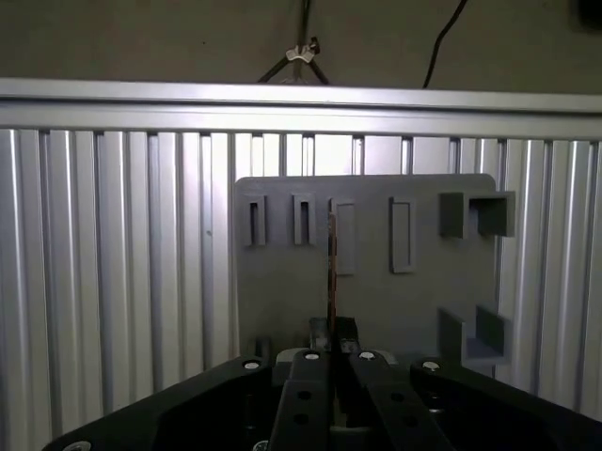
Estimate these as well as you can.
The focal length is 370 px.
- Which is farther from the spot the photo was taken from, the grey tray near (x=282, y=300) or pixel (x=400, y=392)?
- the grey tray near (x=282, y=300)
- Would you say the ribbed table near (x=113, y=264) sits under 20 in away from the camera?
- yes
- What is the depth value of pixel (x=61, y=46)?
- 978 mm
